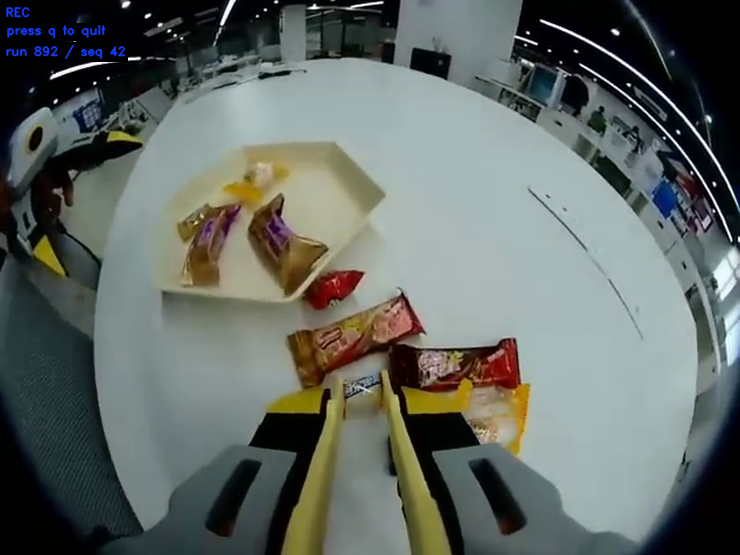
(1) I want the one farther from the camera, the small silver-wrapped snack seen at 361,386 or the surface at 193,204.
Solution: the surface at 193,204
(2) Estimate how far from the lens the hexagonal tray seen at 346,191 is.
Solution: ~0.223 m
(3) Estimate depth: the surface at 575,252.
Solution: ~0.225 m
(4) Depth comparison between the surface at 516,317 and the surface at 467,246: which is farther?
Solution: the surface at 467,246
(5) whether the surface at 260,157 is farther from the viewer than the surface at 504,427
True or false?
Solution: true
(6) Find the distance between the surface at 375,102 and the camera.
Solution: ~0.432 m
